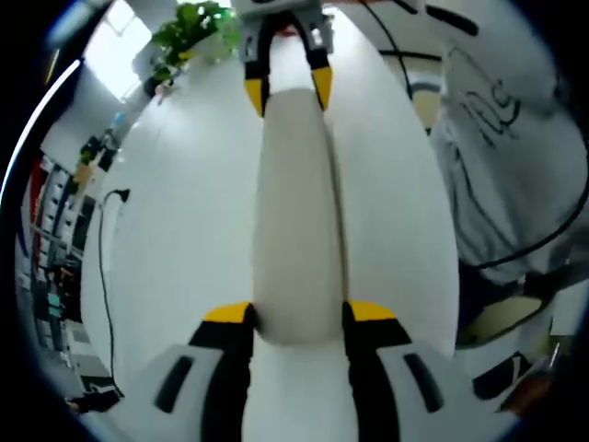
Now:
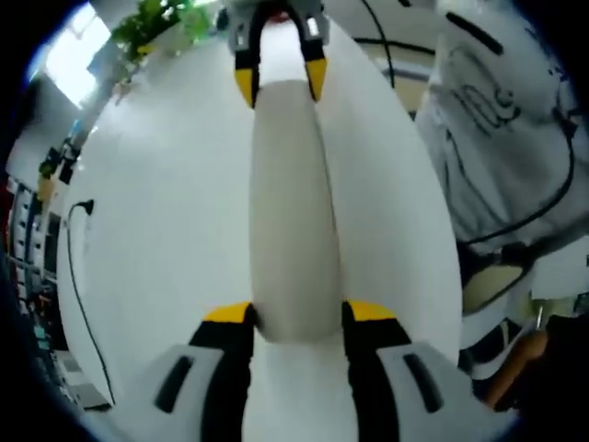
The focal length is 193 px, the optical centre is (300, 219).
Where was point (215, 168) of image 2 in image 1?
[236, 170]
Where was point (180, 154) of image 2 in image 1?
[209, 155]
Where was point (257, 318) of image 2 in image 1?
on the gripper
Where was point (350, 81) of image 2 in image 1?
[368, 92]
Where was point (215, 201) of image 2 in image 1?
[232, 199]
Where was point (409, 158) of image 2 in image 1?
[417, 170]
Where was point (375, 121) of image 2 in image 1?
[387, 131]
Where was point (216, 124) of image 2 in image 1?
[242, 131]
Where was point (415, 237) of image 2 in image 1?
[411, 251]
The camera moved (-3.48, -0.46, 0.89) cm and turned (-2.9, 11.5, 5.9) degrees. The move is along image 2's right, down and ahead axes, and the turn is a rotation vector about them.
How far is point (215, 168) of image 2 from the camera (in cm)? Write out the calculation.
Match in image 1: (236, 170)
Lens distortion: too large to triangulate
Depth by eye ≈ 18.6 cm
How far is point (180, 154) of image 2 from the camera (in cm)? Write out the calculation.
Match in image 1: (209, 155)
Lens distortion: too large to triangulate
Depth by eye ≈ 20.4 cm
